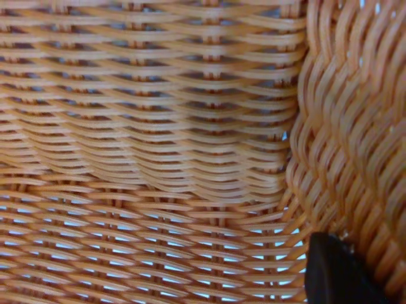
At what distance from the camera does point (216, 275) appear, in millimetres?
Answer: 169 millimetres, roughly.
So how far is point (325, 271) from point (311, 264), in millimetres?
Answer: They're about 16 millimetres apart.
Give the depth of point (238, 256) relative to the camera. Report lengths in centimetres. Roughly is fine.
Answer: It's roughly 17 centimetres from the lens.
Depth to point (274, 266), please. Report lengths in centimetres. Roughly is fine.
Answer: 17 centimetres from the camera.
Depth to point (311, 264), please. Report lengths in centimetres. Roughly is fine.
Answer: Roughly 11 centimetres.
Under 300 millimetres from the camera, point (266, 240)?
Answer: Yes
